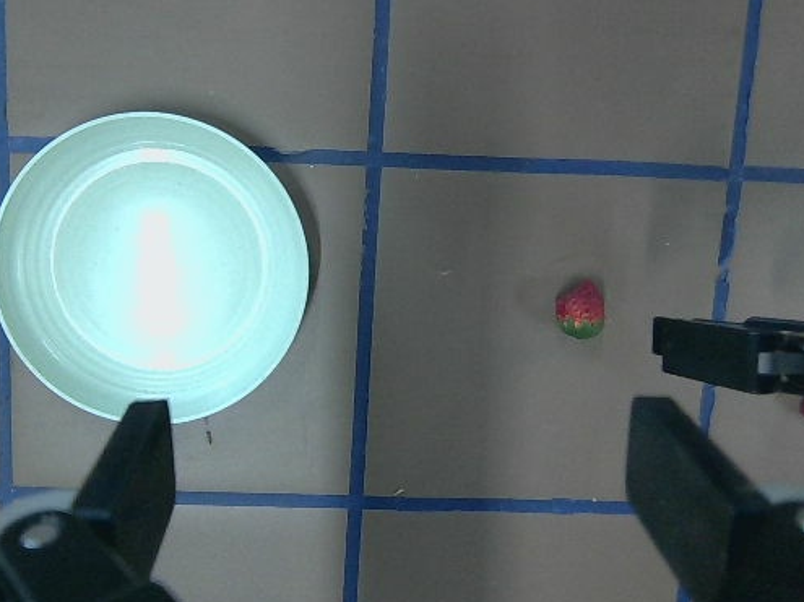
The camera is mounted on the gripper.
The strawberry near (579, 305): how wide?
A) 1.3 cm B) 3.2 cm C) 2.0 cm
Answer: B) 3.2 cm
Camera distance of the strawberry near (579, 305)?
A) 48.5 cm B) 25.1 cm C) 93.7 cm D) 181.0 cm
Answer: A) 48.5 cm
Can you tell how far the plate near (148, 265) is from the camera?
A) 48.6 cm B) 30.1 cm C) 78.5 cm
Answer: A) 48.6 cm
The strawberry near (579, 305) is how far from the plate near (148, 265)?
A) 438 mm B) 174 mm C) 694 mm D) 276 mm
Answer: D) 276 mm
